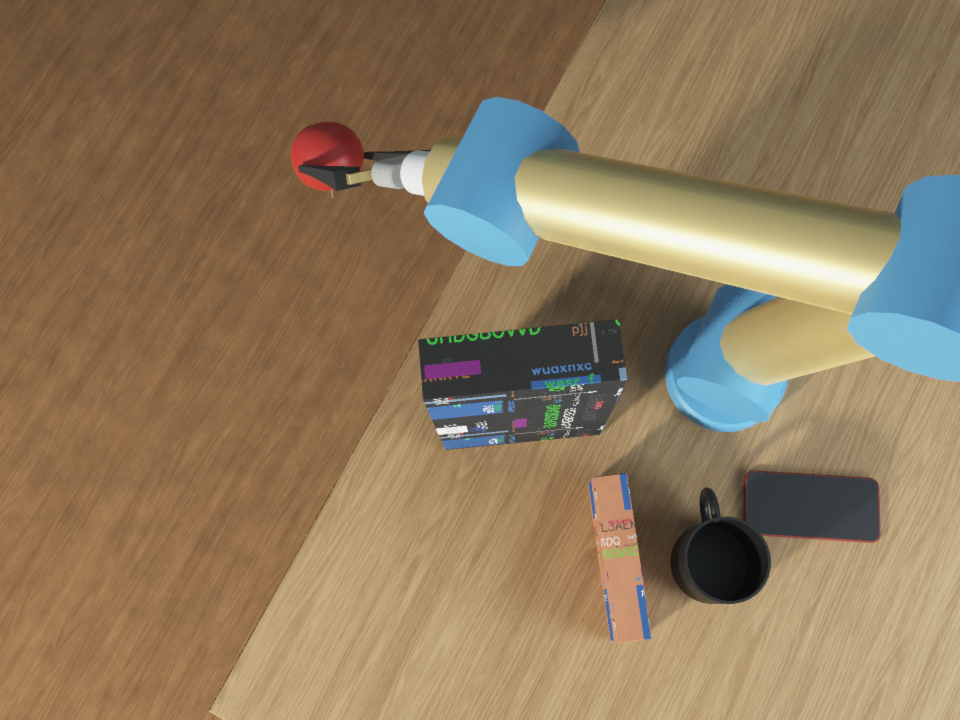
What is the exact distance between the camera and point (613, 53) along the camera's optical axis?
1.32 m

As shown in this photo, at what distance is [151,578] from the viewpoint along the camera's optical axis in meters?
2.05

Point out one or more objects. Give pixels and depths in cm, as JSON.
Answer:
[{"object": "phone", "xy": [812, 506], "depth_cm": 116.2}, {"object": "mug", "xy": [720, 557], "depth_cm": 115.6}]

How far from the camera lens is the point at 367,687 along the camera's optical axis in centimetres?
113.9

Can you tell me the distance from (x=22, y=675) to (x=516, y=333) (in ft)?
5.22

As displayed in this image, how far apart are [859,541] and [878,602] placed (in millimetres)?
71

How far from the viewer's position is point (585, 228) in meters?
0.86

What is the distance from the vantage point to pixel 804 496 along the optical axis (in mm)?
1165

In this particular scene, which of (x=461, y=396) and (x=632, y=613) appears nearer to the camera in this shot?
(x=461, y=396)

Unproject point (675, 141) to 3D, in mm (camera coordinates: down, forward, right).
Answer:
(-279, 1284, 250)

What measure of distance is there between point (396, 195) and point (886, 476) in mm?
1341

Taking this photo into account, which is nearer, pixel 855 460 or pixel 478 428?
pixel 478 428

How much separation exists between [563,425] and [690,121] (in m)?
0.46

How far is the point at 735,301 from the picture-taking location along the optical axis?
3.530 feet

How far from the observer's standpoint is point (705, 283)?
1.24 m

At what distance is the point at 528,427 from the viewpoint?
3.610 ft

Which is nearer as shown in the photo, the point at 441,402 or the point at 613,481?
the point at 441,402

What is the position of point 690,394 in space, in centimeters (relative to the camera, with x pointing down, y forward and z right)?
(3.9, 113.2, 23.7)
